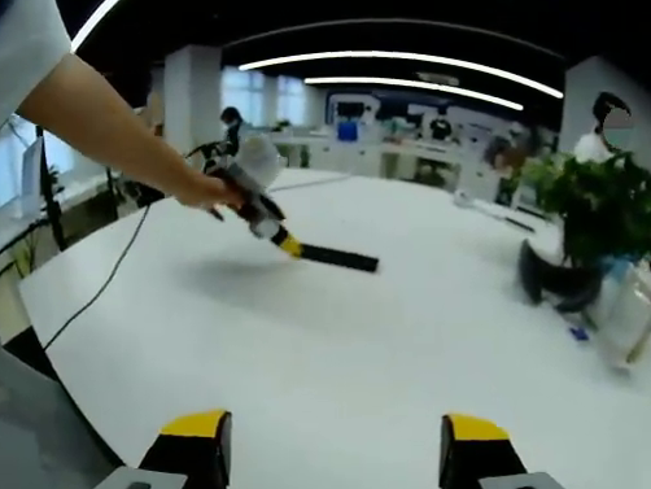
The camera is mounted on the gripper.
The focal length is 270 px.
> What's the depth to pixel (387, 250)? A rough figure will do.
0.51 metres.
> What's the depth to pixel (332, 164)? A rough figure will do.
2.50 metres.
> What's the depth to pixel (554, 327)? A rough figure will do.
0.30 metres.
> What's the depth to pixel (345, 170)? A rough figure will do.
2.48 metres.
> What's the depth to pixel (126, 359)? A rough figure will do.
0.24 metres.
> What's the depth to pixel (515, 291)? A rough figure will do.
0.39 metres.
